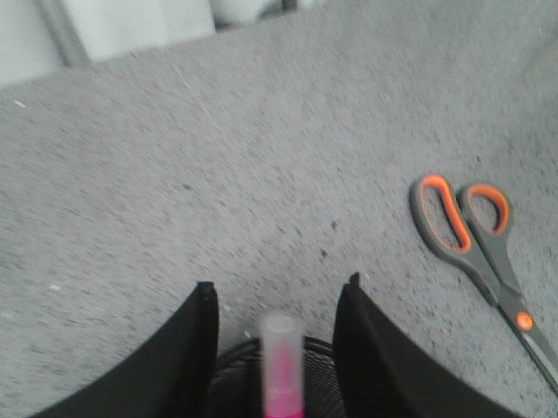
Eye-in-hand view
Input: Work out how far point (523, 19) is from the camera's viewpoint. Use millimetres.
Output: 519 millimetres
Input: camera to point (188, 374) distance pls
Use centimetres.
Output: 8.0 centimetres
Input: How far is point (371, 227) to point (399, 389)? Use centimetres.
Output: 25.5 centimetres
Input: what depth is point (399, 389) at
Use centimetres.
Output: 6.9 centimetres
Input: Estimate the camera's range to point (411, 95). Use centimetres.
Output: 41.7 centimetres
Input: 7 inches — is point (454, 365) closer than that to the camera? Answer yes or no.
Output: No
